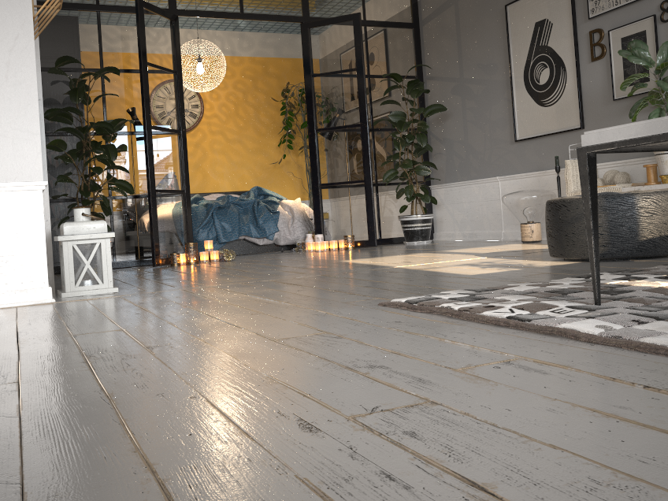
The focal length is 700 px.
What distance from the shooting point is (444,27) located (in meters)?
7.09

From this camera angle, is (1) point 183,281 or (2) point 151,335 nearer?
(2) point 151,335

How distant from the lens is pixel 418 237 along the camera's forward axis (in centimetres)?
696

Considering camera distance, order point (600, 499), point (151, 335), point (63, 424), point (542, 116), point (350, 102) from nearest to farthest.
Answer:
point (600, 499), point (63, 424), point (151, 335), point (542, 116), point (350, 102)

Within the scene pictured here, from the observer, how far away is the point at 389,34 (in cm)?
737

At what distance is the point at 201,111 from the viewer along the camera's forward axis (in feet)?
30.1

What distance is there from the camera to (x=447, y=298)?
2.31 metres

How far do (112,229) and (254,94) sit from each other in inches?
156

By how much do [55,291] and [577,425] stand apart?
369cm

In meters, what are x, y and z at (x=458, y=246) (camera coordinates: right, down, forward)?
(1.07, -0.04, 6.05)

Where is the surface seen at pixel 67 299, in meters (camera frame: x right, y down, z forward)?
(-1.33, 0.24, 3.47)

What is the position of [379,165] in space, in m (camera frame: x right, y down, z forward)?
(0.48, -0.90, 7.34)

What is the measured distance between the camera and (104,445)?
1.06 m

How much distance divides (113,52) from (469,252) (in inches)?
144

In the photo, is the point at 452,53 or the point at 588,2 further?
the point at 452,53

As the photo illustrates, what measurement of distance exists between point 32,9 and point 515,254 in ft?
10.4

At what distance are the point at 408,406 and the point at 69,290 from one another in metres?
2.91

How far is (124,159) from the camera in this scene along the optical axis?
624cm

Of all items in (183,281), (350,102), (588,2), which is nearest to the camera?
(183,281)

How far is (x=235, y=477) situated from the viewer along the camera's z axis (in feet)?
2.92

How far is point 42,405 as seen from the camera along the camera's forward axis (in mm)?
1333

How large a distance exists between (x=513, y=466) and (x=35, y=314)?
252cm
